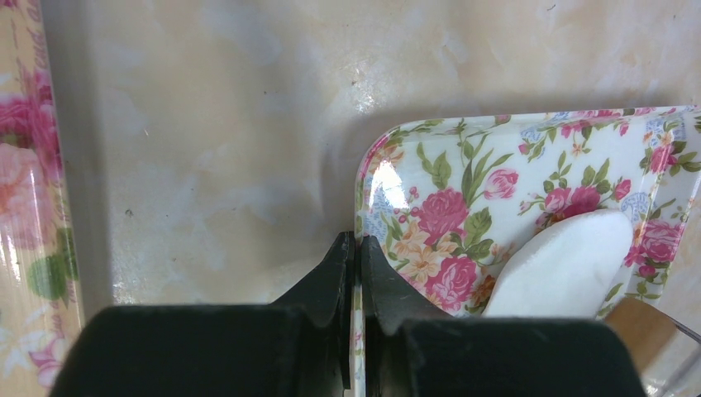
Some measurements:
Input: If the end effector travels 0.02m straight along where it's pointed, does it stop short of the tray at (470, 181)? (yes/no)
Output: yes
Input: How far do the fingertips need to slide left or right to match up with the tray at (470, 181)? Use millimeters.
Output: 52mm to the right, approximately.
